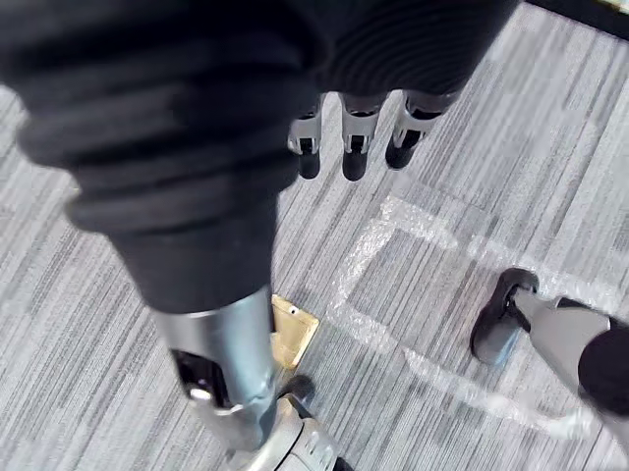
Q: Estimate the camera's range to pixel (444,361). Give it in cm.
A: ~54.4 cm.
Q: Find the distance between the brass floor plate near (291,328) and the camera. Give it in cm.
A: ~57.3 cm.
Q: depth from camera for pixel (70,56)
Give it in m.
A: ~0.041 m.
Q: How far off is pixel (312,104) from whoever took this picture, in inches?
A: ~2.2 in.
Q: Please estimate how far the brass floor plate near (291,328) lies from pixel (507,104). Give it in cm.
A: ~61.6 cm.
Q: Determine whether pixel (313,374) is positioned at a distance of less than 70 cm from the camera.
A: Yes.
